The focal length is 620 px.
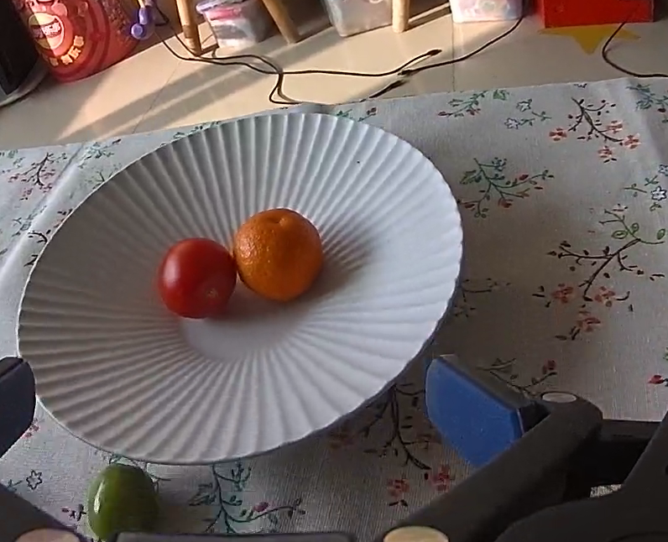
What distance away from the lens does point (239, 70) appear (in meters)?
1.16

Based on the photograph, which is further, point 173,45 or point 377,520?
point 173,45

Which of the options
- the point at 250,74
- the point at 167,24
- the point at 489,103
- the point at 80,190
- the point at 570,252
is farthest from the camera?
the point at 167,24

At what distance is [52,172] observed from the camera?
0.43m

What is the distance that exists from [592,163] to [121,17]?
1.27m

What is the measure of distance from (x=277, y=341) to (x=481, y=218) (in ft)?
0.39

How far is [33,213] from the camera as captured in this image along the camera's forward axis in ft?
1.31

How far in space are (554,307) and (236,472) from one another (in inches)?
5.89

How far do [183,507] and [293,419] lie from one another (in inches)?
2.53

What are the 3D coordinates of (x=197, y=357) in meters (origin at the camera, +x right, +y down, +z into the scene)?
(-0.061, 0.040, 0.276)

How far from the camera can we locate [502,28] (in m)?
1.06

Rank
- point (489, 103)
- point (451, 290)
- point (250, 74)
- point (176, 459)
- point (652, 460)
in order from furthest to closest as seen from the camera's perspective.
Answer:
point (250, 74) → point (489, 103) → point (451, 290) → point (176, 459) → point (652, 460)

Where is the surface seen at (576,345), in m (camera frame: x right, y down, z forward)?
(0.102, 0.032, 0.247)

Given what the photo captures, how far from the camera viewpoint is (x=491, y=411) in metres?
0.11

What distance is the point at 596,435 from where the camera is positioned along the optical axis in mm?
84

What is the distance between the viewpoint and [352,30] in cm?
115.6

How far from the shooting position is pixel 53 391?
0.24 meters

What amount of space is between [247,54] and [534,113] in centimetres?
95.2

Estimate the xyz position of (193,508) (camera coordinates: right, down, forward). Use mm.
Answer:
(-53, 96, 233)

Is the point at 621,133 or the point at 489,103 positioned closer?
the point at 621,133

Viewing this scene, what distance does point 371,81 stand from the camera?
3.376 ft

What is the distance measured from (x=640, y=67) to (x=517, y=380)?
874 millimetres
